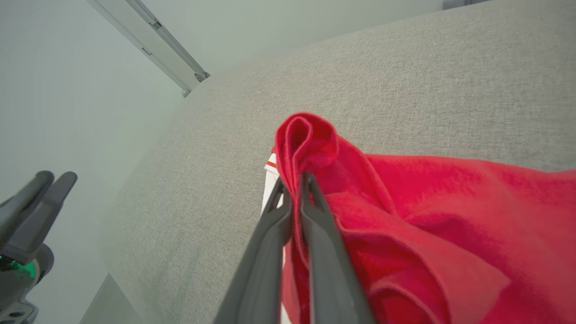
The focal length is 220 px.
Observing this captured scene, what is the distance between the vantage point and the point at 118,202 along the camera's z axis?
437 millimetres

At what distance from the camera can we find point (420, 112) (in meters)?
0.186

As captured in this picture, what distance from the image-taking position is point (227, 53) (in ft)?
2.796

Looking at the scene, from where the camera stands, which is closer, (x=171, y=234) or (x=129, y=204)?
(x=171, y=234)

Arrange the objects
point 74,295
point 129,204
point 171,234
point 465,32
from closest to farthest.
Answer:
point 465,32 < point 171,234 < point 129,204 < point 74,295

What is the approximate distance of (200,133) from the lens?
378 mm

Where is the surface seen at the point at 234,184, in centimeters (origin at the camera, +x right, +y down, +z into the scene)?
(-6.3, 2.9, 26.0)

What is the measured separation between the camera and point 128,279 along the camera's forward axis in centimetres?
30.2

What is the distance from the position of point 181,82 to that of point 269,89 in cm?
78.4

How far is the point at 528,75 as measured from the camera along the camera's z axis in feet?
0.519

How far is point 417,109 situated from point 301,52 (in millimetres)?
243

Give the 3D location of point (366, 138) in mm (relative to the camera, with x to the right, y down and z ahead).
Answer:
(70, -20, 199)

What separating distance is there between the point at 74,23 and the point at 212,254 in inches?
35.01

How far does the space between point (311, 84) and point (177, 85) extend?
0.854 meters

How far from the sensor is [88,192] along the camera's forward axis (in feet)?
2.176

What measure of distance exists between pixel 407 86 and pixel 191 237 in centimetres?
28.3

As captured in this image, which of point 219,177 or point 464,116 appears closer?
point 464,116

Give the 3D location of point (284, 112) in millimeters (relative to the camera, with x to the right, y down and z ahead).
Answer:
(-5, -61, 283)

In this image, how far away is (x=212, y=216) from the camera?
0.835ft

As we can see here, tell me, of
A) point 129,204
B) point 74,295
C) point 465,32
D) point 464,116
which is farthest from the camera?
point 74,295

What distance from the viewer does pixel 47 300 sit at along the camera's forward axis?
56.0 cm

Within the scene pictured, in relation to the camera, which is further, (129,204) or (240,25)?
(240,25)

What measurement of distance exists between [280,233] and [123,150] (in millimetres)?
892
